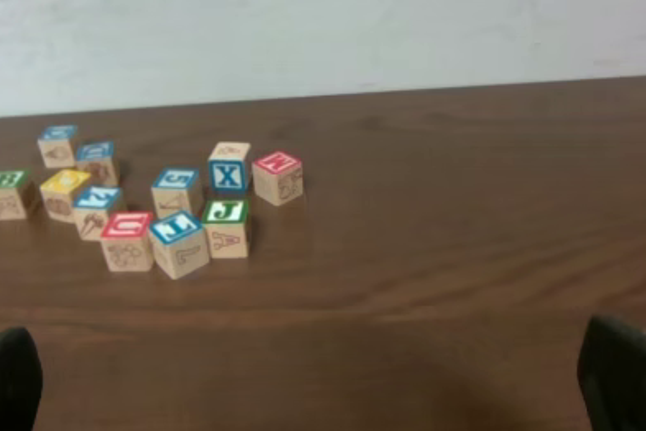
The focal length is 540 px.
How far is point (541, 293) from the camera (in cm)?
33.2
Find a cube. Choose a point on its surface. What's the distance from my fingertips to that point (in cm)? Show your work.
Where the fingertips would meet: at (298, 374), depth: about 9.5 cm
Cube: at (124, 237), depth: about 35.9 cm
Forward = object depth - fingertip depth = 35.9 - 9.5 = 26.4 cm
Right of the fingertips: about -11.8 cm
Down from the fingertips: about 0.5 cm
Total distance = sqrt(forward^2 + right^2 + down^2) = sqrt(26.4^2 + (-11.8)^2 + 0.5^2) = 28.9 cm
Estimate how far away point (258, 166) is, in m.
0.43
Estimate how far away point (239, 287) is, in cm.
35.5
